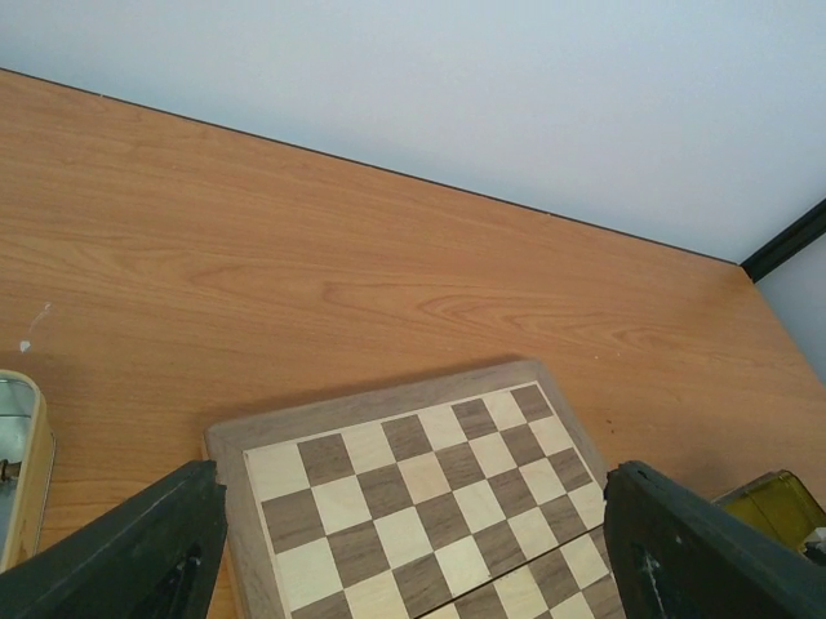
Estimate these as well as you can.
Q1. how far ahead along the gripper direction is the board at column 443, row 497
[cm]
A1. 18.1 centimeters

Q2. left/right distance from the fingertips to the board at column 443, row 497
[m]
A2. 0.019 meters to the right

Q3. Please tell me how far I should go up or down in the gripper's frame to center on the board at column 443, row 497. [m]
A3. 0.181 meters down

